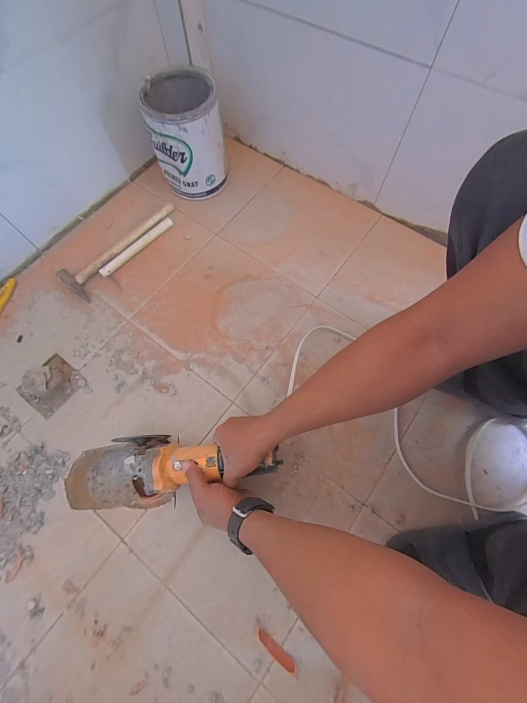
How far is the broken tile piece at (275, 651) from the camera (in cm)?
44.5
